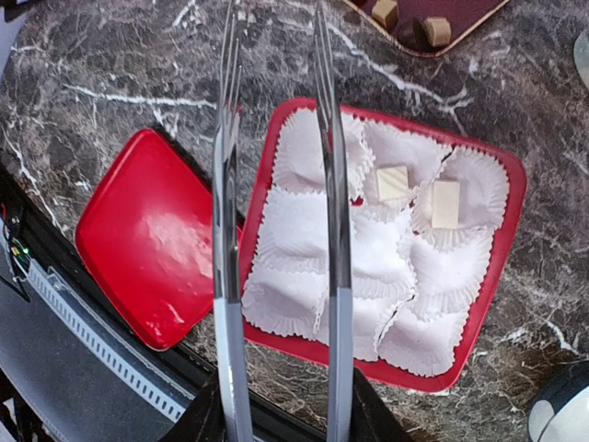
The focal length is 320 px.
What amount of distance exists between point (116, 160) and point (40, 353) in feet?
1.321

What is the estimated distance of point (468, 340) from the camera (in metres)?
0.194

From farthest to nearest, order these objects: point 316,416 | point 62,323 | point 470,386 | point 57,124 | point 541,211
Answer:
point 62,323 → point 57,124 → point 316,416 → point 470,386 → point 541,211

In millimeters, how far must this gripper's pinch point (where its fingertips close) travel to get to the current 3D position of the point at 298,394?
229

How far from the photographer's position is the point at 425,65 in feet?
0.747

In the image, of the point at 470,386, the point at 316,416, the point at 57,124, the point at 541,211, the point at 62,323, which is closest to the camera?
the point at 541,211

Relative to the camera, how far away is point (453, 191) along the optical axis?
8.56 inches

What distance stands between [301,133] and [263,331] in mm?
164

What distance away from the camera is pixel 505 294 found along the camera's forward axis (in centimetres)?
22.8

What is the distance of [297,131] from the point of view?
0.247m

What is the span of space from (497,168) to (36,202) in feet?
1.837

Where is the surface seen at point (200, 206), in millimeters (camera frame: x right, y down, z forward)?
(-81, -14, 291)

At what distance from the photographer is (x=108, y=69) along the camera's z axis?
312mm

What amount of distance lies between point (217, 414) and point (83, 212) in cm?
34.2

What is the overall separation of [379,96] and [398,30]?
2.59 inches

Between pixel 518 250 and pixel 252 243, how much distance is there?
231 mm

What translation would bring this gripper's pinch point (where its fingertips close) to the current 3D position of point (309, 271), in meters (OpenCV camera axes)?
(0.018, -0.013, 0.153)

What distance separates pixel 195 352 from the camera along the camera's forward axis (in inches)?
12.36

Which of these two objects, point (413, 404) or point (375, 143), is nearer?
point (375, 143)

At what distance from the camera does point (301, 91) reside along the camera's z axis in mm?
258

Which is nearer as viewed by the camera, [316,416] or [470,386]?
[470,386]

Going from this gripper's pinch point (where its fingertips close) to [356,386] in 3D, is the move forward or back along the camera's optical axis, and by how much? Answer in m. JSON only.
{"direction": "back", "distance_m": 0.017}

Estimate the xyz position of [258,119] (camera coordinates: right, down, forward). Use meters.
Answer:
(-0.025, -0.091, 0.271)

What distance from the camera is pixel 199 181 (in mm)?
279

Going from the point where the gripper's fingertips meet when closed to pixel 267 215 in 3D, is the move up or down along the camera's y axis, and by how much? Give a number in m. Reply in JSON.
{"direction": "up", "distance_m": 0.057}

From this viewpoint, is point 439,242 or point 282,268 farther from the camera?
point 282,268

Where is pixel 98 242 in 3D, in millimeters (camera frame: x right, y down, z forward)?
(-224, 25, 333)
